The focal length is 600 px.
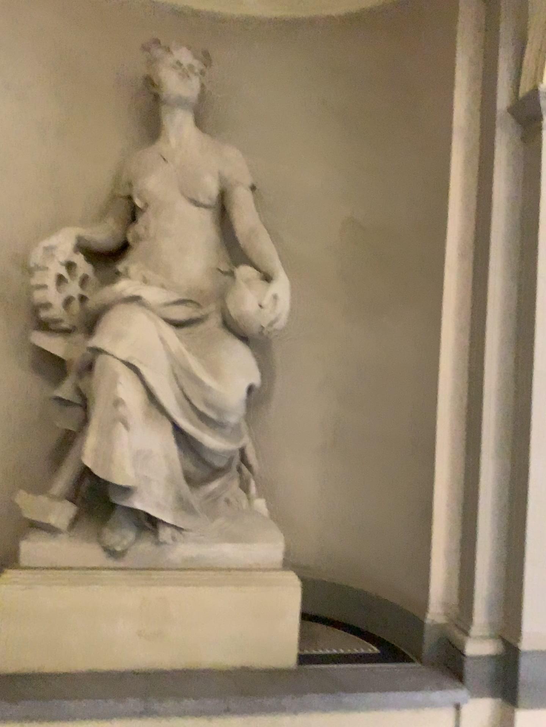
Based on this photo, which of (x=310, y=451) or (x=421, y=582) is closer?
(x=421, y=582)

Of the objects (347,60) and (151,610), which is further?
(347,60)

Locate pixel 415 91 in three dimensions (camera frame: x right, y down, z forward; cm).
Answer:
(93, -179, 399)

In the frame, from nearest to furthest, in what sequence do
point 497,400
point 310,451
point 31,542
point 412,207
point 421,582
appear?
point 31,542 → point 497,400 → point 421,582 → point 412,207 → point 310,451

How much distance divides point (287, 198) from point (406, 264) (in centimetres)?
106

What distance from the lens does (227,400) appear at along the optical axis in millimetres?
3188

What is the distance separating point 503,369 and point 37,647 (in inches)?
112

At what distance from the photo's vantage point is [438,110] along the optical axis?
12.7ft

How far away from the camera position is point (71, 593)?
3.08 meters

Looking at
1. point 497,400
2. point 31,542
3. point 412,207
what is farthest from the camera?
point 412,207

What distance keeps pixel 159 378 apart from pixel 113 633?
4.41 ft

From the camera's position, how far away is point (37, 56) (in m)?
3.99

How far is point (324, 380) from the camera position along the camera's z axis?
13.9 ft

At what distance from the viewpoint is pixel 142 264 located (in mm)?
3678

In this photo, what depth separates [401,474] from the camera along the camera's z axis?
3.84 metres

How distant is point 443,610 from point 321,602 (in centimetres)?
89

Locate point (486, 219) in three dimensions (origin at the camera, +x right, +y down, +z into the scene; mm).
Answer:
(1220, -822, 3480)

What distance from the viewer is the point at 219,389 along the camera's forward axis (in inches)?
124

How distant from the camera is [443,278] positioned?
11.7ft

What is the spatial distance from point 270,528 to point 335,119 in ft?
9.40

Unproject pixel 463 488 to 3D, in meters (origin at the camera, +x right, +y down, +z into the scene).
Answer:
(1.09, 0.73, 3.49)

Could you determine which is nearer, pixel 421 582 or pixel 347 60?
pixel 421 582

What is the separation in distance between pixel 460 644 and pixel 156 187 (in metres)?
3.17
